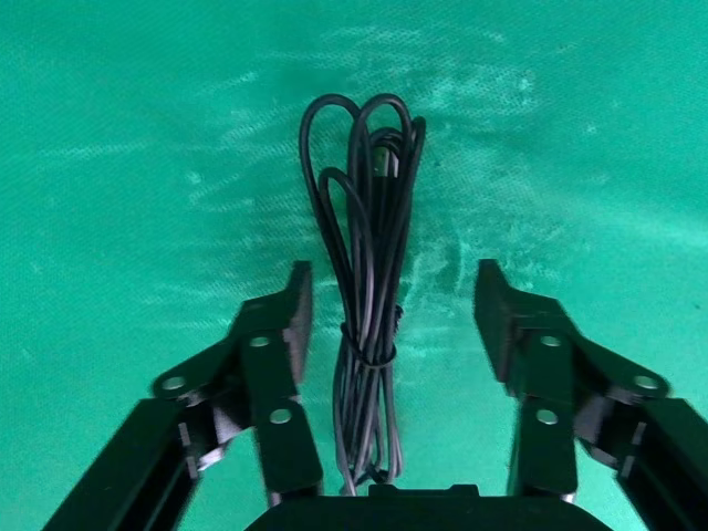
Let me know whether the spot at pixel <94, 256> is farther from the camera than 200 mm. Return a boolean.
false

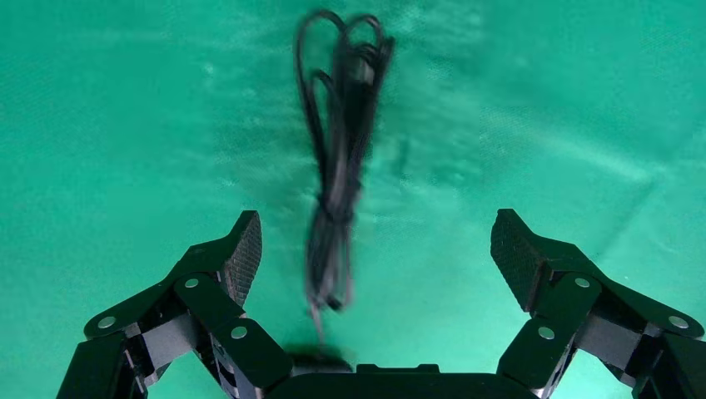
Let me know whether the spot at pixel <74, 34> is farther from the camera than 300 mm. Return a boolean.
false

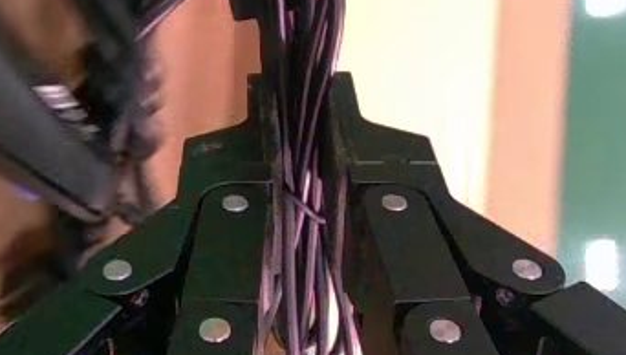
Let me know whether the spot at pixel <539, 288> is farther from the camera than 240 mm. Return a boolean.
false

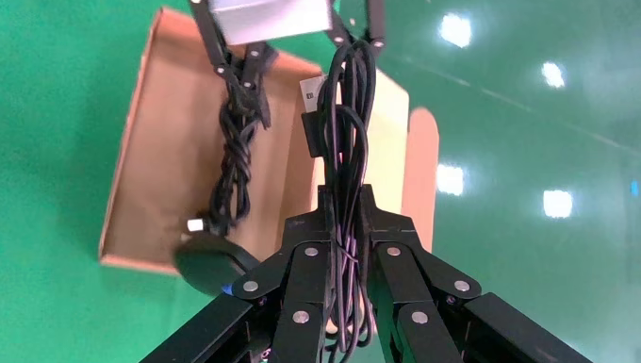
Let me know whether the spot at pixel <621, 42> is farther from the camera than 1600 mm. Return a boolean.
false

